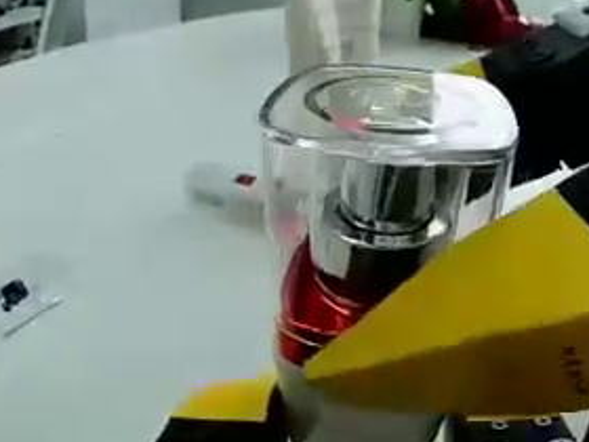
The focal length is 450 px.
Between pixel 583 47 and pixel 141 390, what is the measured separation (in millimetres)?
230

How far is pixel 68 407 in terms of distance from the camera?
196 millimetres

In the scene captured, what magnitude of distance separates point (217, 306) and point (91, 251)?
11.5 cm

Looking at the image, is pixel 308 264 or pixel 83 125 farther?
pixel 83 125

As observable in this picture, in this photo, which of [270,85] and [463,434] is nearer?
[463,434]

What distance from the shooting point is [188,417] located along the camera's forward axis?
3.55 inches

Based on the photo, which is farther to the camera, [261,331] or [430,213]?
[261,331]

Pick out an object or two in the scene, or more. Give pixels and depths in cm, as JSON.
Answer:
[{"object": "white tabletop", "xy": [85, 198], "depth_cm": 36.5}]

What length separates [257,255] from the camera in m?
0.301

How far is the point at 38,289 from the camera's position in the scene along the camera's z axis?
0.879ft

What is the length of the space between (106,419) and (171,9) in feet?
10.377

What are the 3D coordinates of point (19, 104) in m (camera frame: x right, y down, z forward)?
(-0.453, -0.171, 0.607)

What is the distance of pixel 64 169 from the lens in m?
0.413

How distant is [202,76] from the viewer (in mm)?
664

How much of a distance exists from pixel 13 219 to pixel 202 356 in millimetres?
236

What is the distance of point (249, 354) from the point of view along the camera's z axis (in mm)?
230

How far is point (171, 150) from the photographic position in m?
0.441

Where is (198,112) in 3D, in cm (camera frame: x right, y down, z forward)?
(-12.0, -13.0, 53.1)
